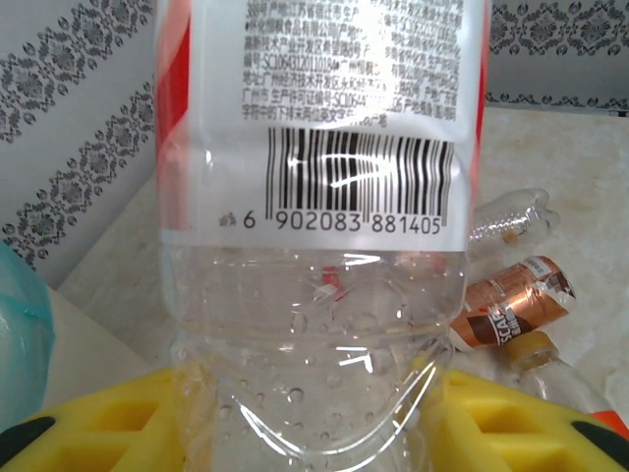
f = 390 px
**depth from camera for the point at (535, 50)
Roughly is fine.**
0.54 metres

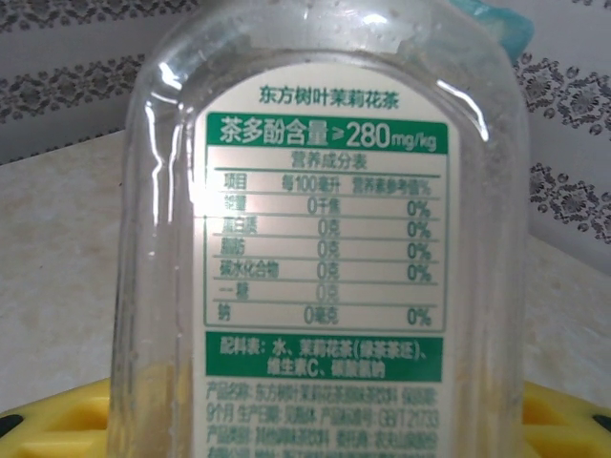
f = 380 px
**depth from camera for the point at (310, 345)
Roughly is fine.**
0.05 metres

